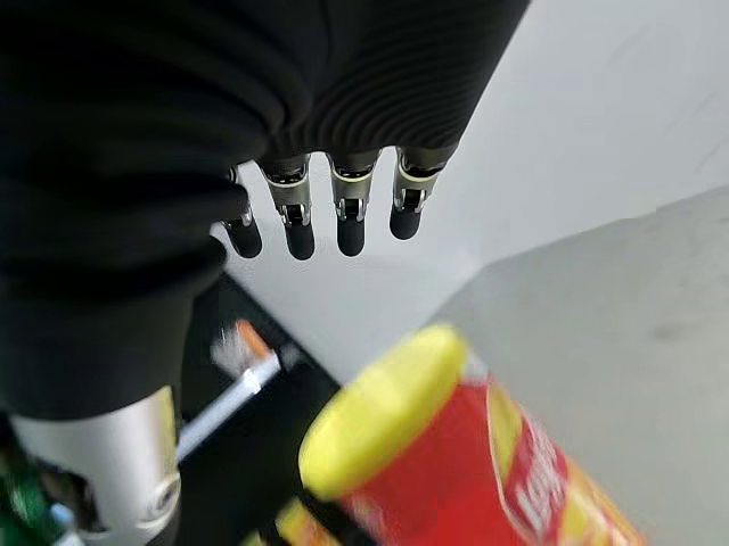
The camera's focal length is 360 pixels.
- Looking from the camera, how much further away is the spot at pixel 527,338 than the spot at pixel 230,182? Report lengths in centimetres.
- 50.1 cm
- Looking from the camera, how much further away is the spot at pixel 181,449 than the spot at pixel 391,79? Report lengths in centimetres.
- 92.3 cm
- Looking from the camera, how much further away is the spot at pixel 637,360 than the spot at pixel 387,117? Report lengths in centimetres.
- 30.7 cm
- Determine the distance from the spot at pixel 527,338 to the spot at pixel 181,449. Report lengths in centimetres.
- 91.5 cm
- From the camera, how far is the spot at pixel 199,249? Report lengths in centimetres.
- 6.0 cm
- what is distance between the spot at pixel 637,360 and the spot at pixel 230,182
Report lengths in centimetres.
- 46.5 cm
